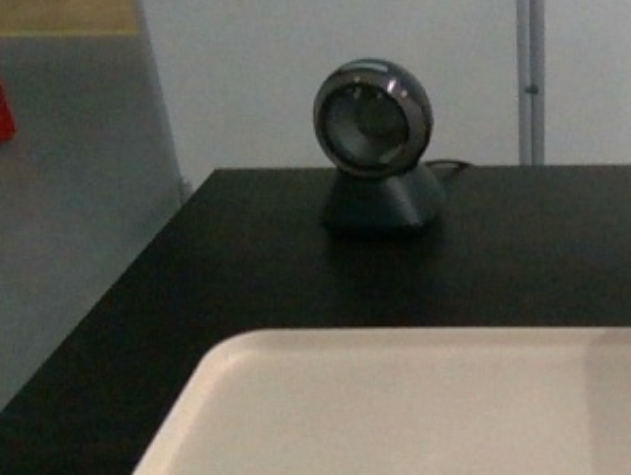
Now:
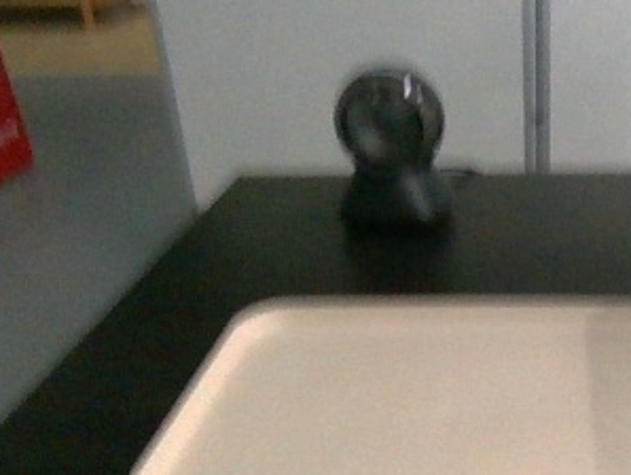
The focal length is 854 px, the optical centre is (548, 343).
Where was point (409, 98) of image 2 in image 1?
[393, 92]
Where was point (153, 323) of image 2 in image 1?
[120, 347]
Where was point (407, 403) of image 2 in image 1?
[393, 446]
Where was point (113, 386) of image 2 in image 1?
[75, 425]
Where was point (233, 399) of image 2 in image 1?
[205, 441]
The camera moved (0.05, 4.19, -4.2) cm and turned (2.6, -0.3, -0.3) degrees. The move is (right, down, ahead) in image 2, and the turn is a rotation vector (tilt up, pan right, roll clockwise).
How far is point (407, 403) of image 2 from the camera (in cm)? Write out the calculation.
Same point in image 1: (393, 446)
Lens distortion: small
Without the rotation = (393, 446) rotated by (-2.6, 0.3, 0.3) degrees = (396, 485)
Parallax in y = 485 - 403 = 82 px
Pixels from centre = 485 - 343 = 142 px
Depth = (focal length * move down - pixels from centre * move ahead) / parallax = (854 * 4.19 - 142 * (-4.2)) / 82 = (3578.26 - (-596.4)) / 82 = 4174.66 / 82 = 50.9 cm
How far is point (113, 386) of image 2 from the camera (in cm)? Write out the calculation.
Same point in image 1: (75, 425)
Lens distortion: small
Without the rotation = (75, 425) rotated by (-2.6, 0.3, 0.3) degrees = (78, 462)
Parallax in y = 462 - 386 = 76 px
Pixels from centre = 462 - 343 = 119 px
Depth = (focal length * move down - pixels from centre * move ahead) / parallax = (854 * 4.19 - 119 * (-4.2)) / 76 = (3578.26 - (-499.8)) / 76 = 4078.06 / 76 = 53.7 cm
